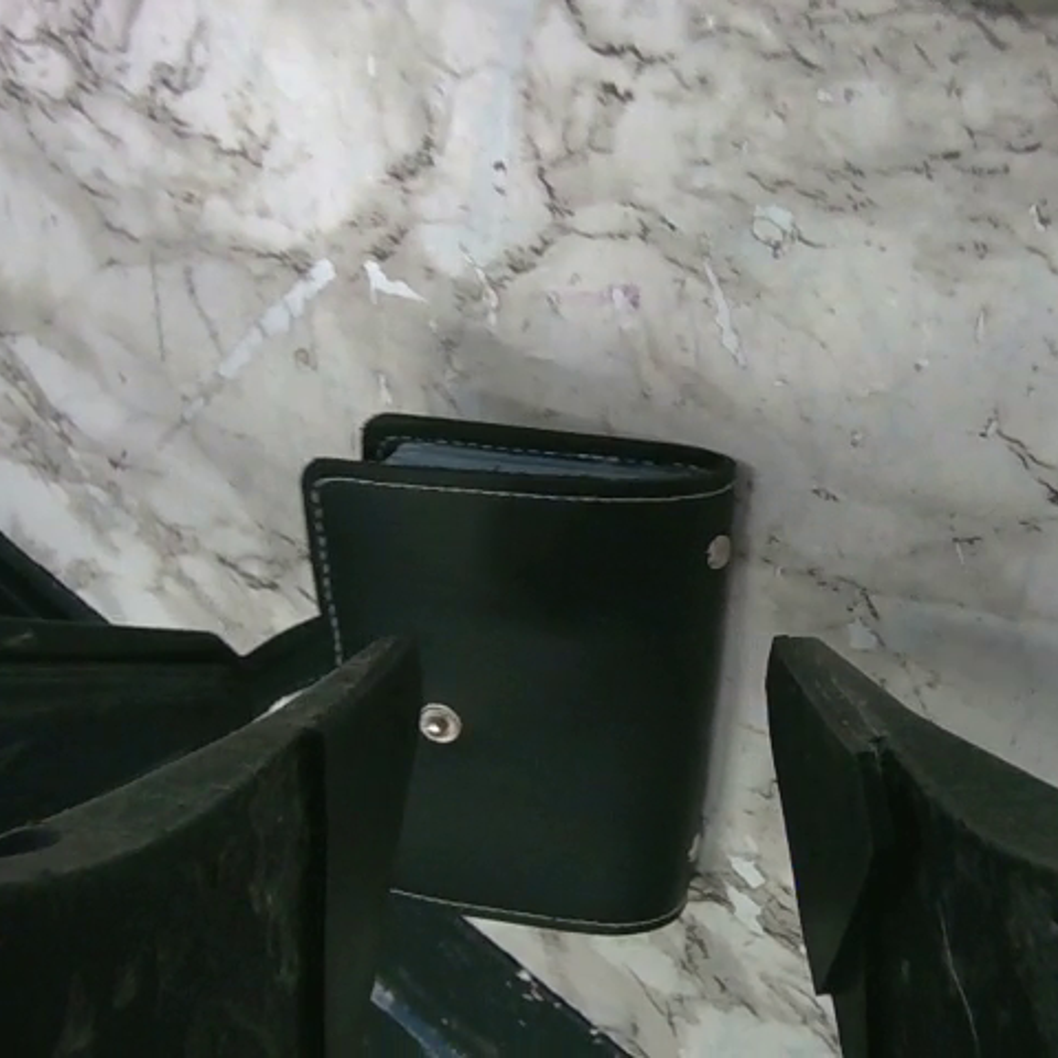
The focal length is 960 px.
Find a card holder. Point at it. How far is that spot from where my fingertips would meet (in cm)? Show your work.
Where the fingertips would meet: pixel (595, 653), depth ≈ 14.9 cm
Card holder: pixel (519, 545), depth ≈ 17.2 cm
Ahead = object depth - fingertip depth = 17.2 - 14.9 = 2.3 cm
Right of the fingertips ≈ -1.5 cm
Down from the fingertips ≈ -1.7 cm
Distance = √(ahead² + right² + down²) = √(2.3² + (-1.5)² + (-1.7)²) = 3.2 cm
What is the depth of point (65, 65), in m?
0.262
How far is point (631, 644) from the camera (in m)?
0.177
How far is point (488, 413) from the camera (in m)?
0.210
